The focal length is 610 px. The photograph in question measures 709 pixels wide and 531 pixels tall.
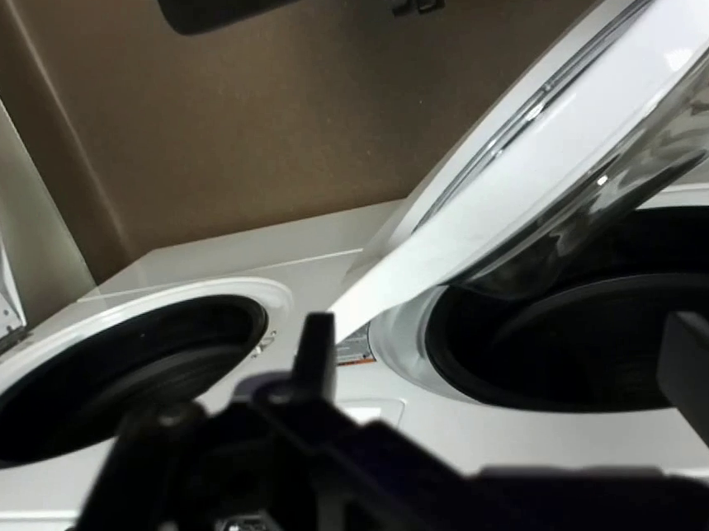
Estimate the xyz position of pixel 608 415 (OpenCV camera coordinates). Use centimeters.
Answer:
(18.2, 10.7, 42.5)

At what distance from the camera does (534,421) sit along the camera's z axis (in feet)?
1.461

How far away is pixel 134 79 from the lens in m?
1.363

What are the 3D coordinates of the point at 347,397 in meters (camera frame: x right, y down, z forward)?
(-0.006, 0.121, 0.553)

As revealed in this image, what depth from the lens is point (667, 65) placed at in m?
0.365

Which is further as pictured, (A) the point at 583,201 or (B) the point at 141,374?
(B) the point at 141,374

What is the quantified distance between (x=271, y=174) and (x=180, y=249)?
28.2cm

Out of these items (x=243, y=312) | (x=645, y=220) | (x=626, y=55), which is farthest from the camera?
(x=243, y=312)

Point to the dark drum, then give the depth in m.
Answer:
(617, 340), 0.729 m

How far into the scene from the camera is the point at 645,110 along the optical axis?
373 mm

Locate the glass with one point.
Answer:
(626,177)

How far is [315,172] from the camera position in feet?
4.274

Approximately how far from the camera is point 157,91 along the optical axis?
1356 mm

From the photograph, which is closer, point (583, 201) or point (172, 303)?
point (583, 201)

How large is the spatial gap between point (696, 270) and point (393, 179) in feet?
2.149

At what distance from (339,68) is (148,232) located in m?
0.628

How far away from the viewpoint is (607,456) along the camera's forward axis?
0.391 m

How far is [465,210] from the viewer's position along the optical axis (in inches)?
16.84

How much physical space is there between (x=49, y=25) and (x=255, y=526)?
4.349ft
